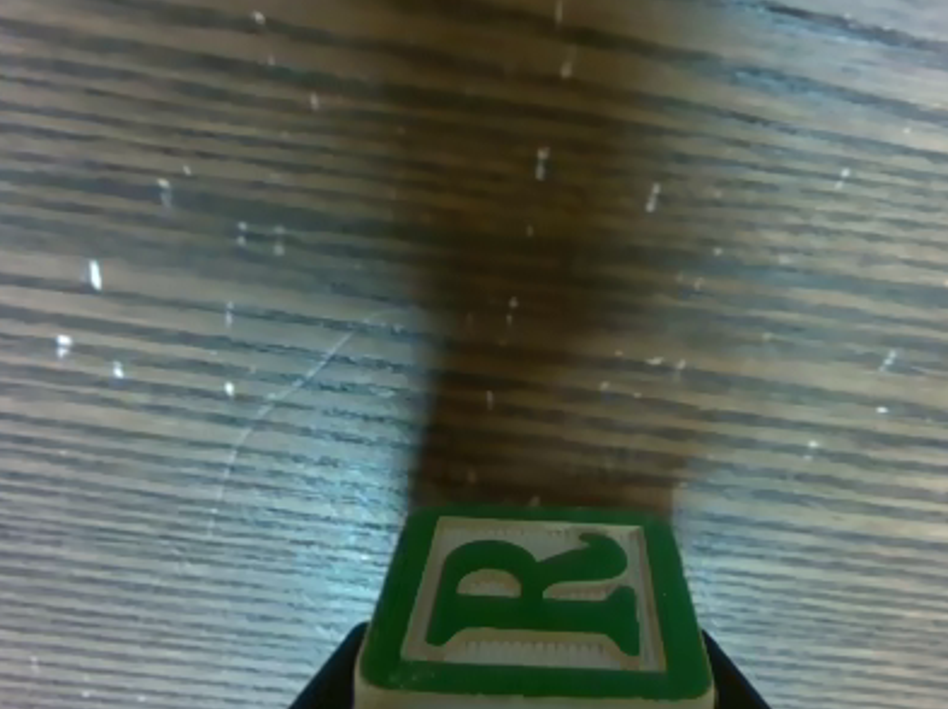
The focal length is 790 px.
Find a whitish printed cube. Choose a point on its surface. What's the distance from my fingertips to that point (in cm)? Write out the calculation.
Where the fingertips would meet: at (553, 665), depth ≈ 9.5 cm
Whitish printed cube: at (531, 686), depth ≈ 6.8 cm
Ahead = object depth - fingertip depth = 6.8 - 9.5 = -2.7 cm
Right of the fingertips ≈ -0.2 cm
Down from the fingertips ≈ -0.8 cm
Straight-line distance = sqrt(ahead^2 + right^2 + down^2) = sqrt((-2.7)^2 + (-0.2)^2 + (-0.8)^2) = 2.8 cm
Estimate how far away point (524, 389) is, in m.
0.10
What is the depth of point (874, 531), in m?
0.11
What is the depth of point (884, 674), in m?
0.12
